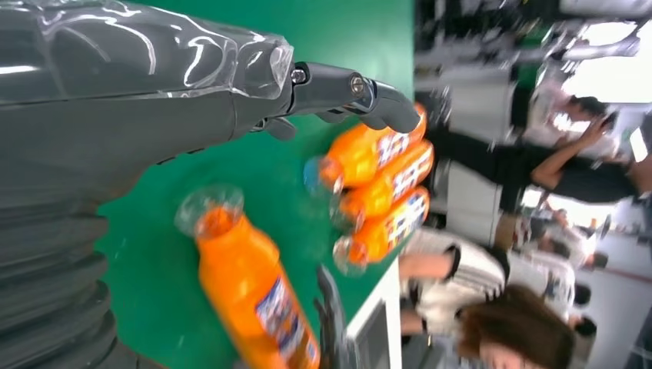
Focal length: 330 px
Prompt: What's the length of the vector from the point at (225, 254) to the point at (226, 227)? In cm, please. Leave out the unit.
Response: 2.3

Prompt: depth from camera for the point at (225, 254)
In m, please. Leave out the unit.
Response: 0.284

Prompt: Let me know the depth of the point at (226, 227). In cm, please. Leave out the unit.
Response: 28.5

